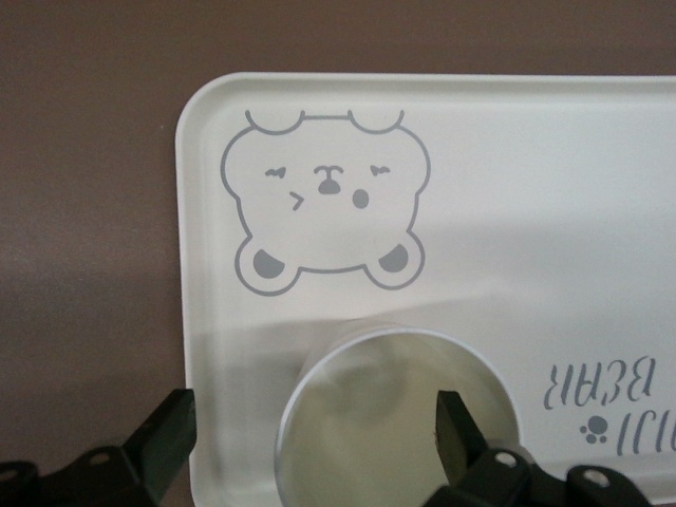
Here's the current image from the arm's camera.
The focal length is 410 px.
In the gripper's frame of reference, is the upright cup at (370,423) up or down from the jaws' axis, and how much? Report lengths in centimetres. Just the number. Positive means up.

-2.2

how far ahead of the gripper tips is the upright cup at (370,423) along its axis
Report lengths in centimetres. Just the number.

3.5

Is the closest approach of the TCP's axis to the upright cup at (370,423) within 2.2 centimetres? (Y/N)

N

